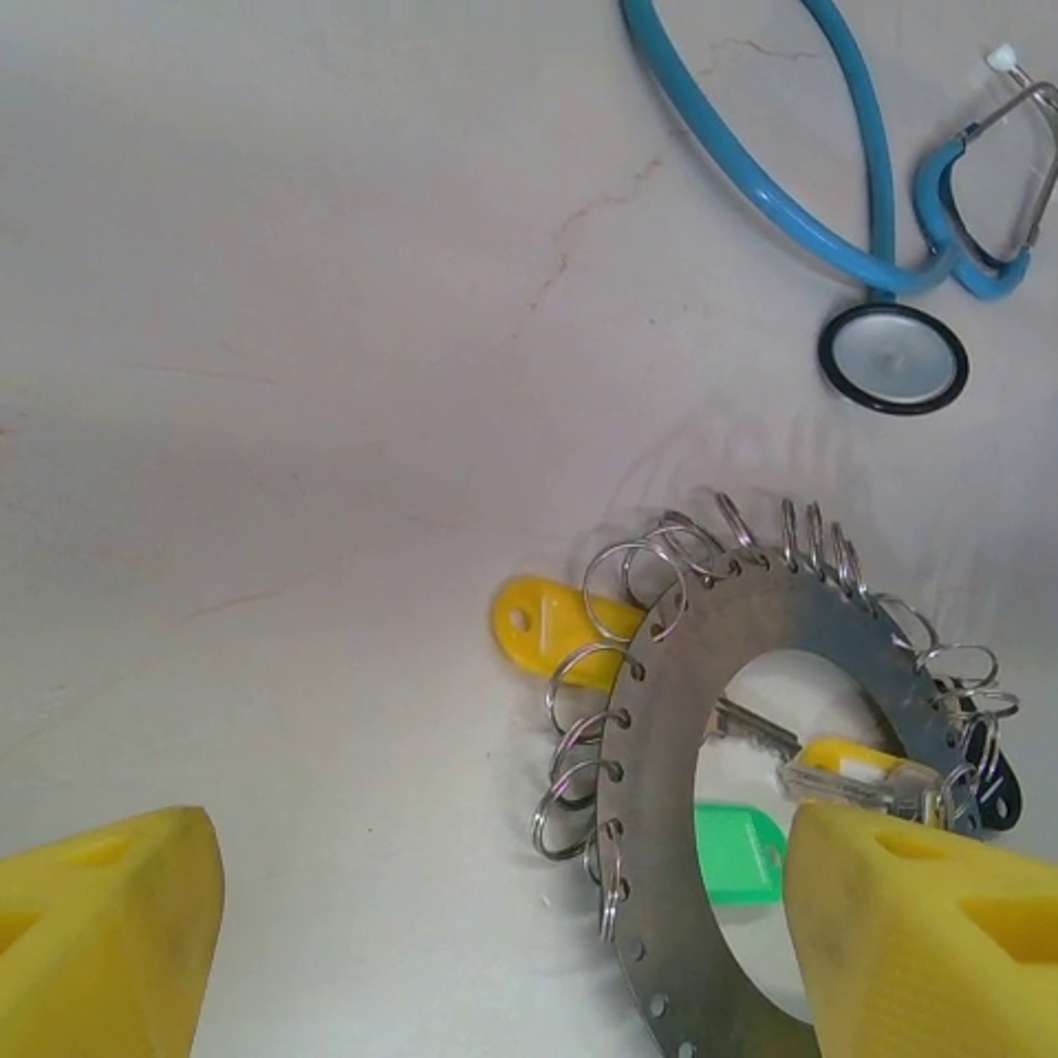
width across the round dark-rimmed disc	4.5 cm
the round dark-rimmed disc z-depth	28.3 cm
